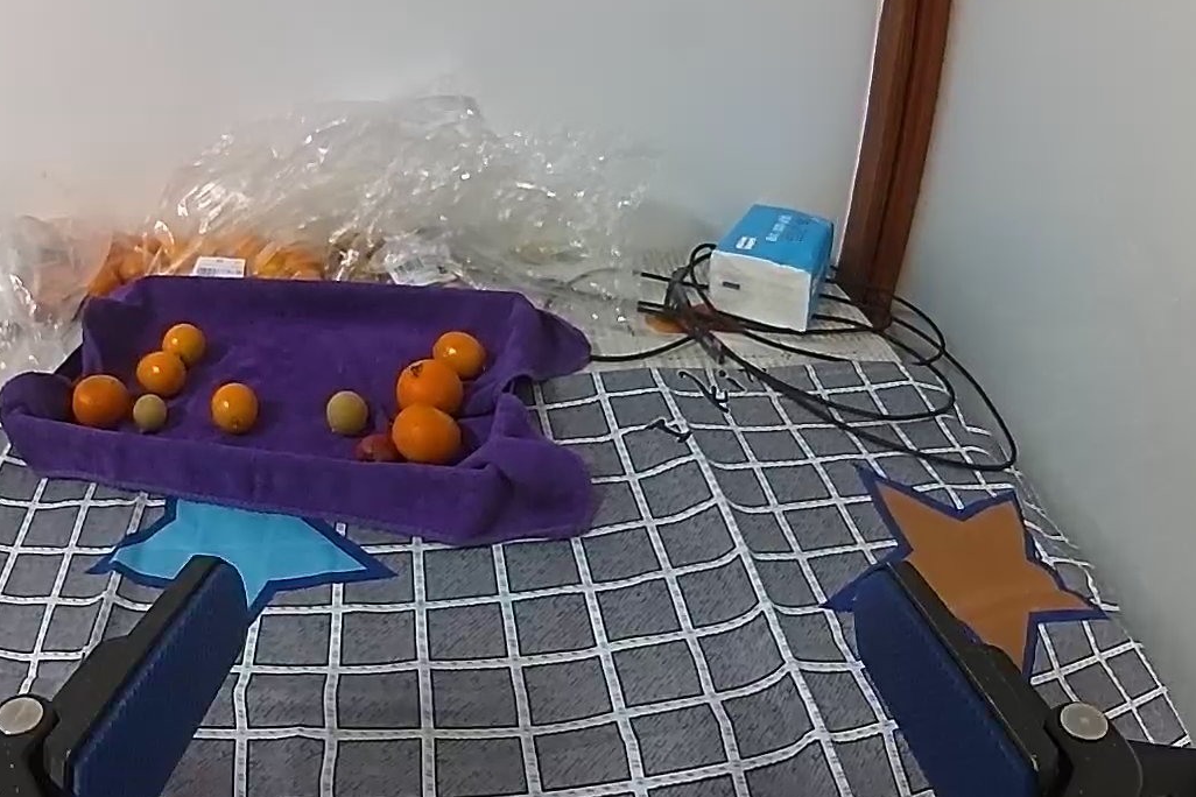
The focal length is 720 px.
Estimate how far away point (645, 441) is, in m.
0.443
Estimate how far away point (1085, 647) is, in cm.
30.5
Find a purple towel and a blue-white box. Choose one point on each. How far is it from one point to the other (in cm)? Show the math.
Purple towel: at (301, 339), depth ≈ 52.9 cm
Blue-white box: at (767, 272), depth ≈ 56.7 cm
Difference across the image ≈ 37.3 cm
Depth difference = 56.7 - 52.9 = 3.8 cm
Distance = √(difference across the image² + depth difference²) = √(37.3² + 3.8²) = 37.5 cm
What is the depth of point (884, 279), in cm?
70.9
